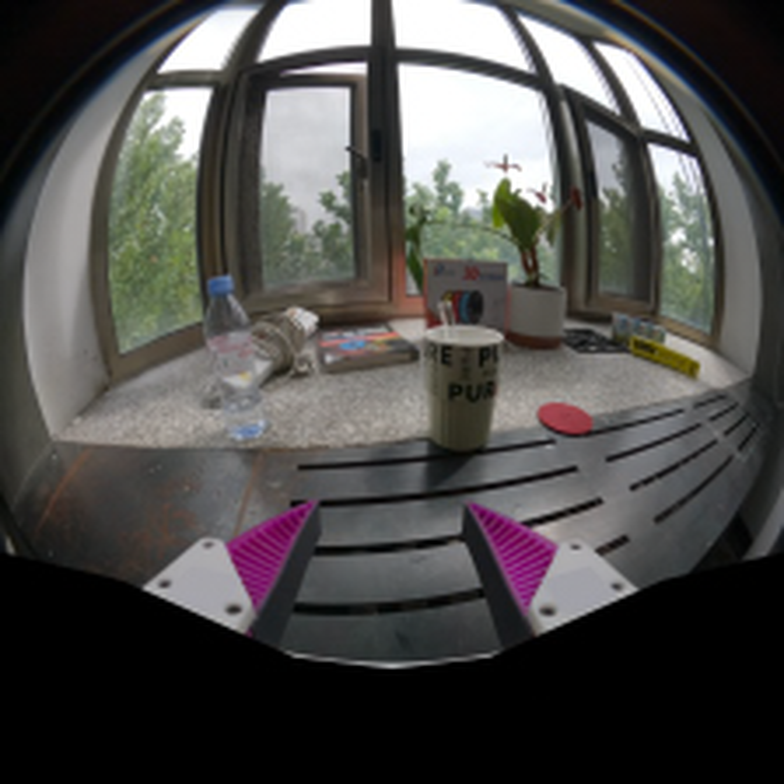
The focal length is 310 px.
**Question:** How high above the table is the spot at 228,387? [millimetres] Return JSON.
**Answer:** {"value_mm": 79}

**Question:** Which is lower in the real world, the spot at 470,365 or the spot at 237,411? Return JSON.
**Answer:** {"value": "spot at 237,411"}

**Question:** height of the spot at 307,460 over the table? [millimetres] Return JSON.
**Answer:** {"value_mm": 0}

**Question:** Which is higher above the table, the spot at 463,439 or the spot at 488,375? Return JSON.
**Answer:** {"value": "spot at 488,375"}

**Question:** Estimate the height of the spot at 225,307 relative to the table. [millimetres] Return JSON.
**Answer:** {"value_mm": 178}

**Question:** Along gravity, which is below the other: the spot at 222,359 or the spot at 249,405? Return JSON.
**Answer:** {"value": "spot at 249,405"}

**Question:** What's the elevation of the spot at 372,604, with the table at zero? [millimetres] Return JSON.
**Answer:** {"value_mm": 0}

